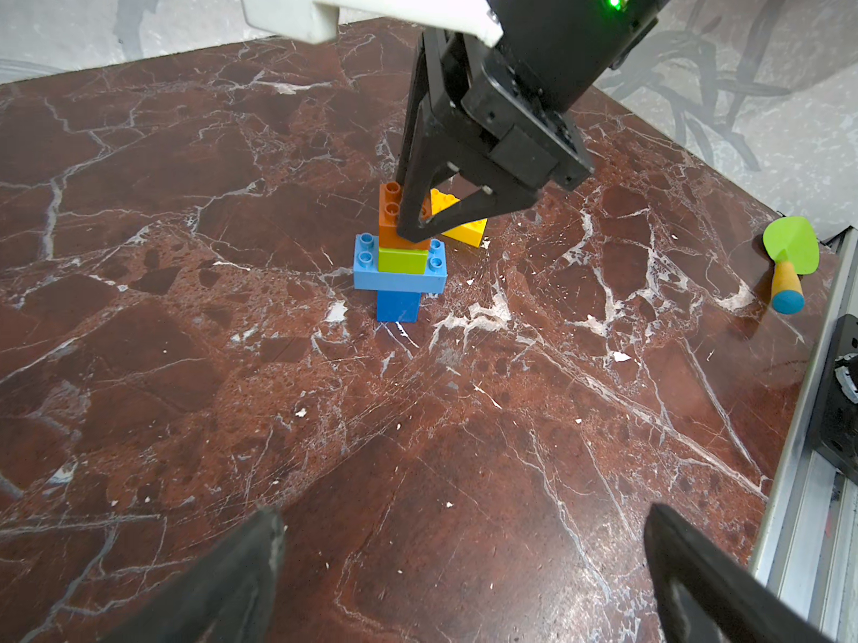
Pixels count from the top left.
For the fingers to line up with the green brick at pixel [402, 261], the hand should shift 4.0cm to the left.
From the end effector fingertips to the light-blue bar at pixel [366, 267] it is 18.1cm.
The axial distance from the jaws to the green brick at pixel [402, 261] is 16.4cm.
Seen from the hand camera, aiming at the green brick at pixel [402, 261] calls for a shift up.
